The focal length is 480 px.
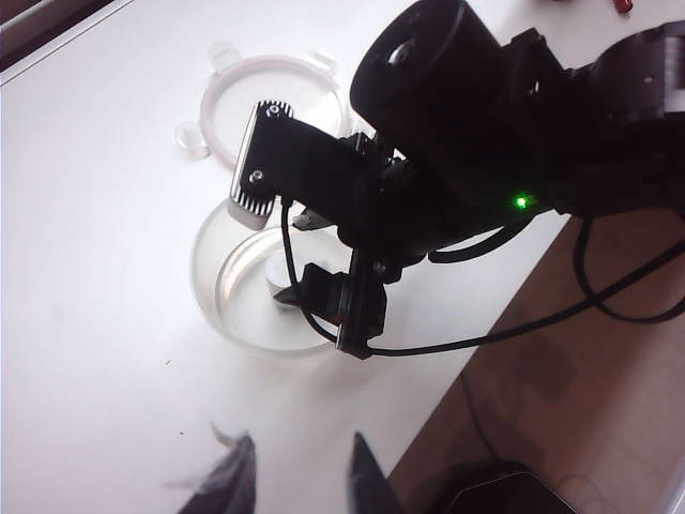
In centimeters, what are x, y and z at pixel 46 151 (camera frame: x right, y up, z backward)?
(-30.5, 10.7, -48.8)

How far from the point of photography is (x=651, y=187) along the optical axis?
184 mm

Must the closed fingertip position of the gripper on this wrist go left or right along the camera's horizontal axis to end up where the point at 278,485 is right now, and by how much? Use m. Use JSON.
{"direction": "left", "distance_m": 0.049}

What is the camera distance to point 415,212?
0.26 metres

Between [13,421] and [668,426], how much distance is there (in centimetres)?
131.5

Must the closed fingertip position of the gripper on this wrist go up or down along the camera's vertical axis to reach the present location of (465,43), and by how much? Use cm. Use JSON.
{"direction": "up", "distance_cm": 11.6}

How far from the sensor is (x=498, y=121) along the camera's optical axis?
0.633 feet

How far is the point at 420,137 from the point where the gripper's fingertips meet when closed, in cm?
14.2

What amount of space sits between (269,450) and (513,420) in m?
0.88

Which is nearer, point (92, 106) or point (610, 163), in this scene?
point (610, 163)

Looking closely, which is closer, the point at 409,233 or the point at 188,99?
the point at 409,233

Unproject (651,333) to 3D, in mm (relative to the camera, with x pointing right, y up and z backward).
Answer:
(768, -193, -1252)

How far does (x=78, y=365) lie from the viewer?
16.30 inches

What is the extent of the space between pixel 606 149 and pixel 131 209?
42.3cm

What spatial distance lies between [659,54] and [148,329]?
41.1 centimetres

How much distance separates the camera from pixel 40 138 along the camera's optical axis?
0.49 m

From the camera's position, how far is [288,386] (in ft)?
1.39

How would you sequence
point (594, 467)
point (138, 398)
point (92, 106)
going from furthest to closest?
point (594, 467)
point (92, 106)
point (138, 398)

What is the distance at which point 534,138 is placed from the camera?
0.639 ft

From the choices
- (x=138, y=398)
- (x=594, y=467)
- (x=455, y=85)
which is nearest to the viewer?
(x=455, y=85)

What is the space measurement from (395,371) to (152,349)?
214 millimetres

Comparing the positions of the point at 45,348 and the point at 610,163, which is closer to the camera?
the point at 610,163

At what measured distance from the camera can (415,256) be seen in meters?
0.29

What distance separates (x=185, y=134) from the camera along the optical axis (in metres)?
0.51

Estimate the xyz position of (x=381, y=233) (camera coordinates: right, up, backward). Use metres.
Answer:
(0.017, 0.014, -0.277)

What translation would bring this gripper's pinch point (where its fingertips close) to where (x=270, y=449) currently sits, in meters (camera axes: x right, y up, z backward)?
(-0.058, -0.120, -0.308)

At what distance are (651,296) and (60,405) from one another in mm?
1363
